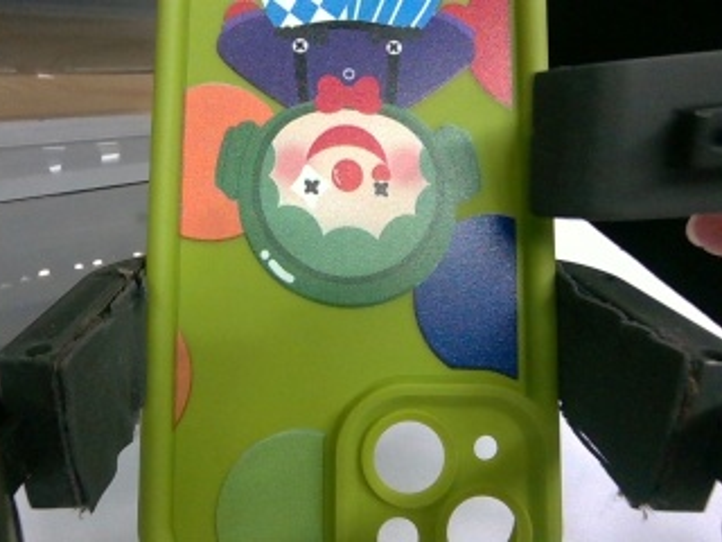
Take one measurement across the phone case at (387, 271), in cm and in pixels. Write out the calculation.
Actual size ≈ 6.9 cm
Edge pixels: (150, 271), (553, 271)
Size in pixels = 553 - 150 = 403 px
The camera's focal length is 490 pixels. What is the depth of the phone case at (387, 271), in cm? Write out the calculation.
Distance from the camera = focal length * actual size / size in pixels = 490 * 6.9 / 403 = 8.4 cm
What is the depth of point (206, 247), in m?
0.083
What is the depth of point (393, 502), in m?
0.080
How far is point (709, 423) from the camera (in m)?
0.058
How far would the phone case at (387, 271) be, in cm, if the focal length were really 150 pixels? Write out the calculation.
Distance from the camera = focal length * actual size / size in pixels = 150 * 6.9 / 403 = 2.6 cm
